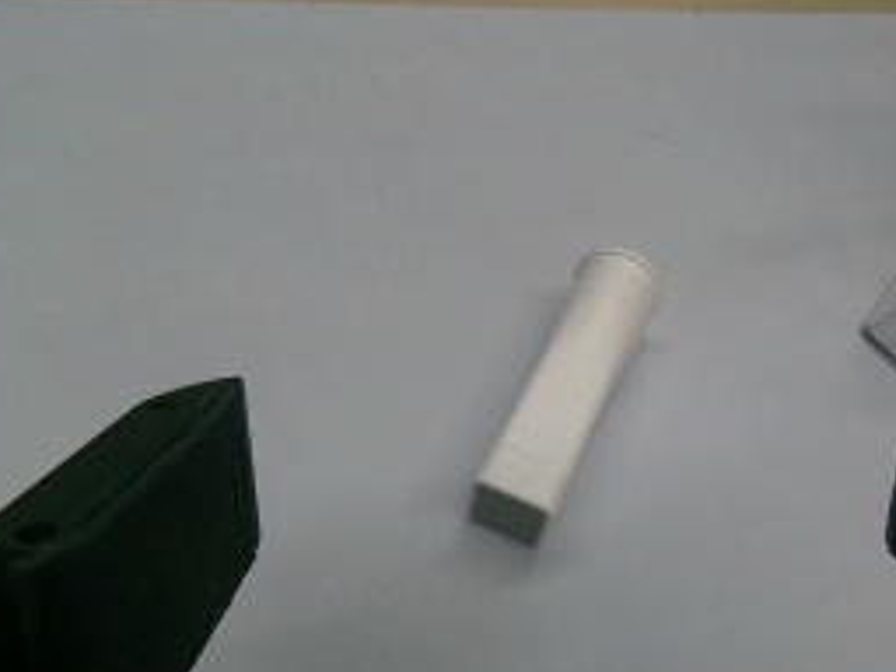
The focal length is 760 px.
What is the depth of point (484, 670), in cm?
16.3
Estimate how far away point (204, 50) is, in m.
0.297
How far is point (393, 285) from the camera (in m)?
0.232
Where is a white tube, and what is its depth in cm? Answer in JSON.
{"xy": [568, 397], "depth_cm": 18.7}
